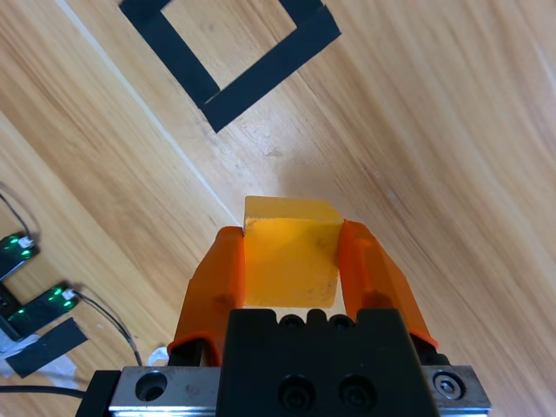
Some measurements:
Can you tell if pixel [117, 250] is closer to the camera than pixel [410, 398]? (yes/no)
no
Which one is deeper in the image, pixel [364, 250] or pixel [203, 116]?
pixel [203, 116]
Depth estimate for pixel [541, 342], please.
roughly 25.1 centimeters
